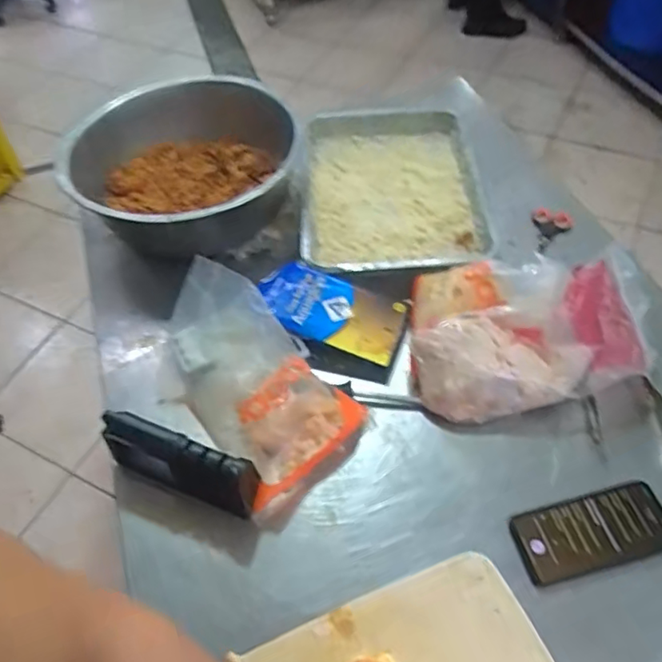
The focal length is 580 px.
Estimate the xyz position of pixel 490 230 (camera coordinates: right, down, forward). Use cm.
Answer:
(24.0, -15.1, 86.9)

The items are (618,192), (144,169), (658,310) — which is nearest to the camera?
(658,310)

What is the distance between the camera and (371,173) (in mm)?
1020

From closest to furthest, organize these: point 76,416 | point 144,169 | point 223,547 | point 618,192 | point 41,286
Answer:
point 223,547, point 144,169, point 76,416, point 41,286, point 618,192

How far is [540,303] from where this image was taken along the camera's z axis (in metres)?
0.716

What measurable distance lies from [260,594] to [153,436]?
20.6 cm

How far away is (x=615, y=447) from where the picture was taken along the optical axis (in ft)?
2.274

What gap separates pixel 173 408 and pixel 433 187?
1.821 feet

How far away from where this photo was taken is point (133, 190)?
98.9 centimetres

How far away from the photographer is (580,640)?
0.585m

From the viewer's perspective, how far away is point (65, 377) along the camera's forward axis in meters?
1.730

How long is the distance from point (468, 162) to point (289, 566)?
71.4 cm

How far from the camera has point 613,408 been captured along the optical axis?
2.335 feet

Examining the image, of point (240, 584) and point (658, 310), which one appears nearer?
point (240, 584)

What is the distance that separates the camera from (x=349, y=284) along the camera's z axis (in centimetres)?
83.7

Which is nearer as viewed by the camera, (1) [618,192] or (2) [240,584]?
(2) [240,584]

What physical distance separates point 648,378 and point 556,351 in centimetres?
12.0

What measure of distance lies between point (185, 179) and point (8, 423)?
1.086m

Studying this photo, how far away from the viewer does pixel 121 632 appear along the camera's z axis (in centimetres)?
34.0

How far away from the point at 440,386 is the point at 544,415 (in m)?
0.143

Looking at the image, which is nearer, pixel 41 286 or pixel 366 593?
pixel 366 593

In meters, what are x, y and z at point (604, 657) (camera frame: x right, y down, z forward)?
(0.270, 0.323, 0.573)

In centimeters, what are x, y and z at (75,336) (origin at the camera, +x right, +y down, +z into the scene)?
(-82.6, 1.9, 187.2)
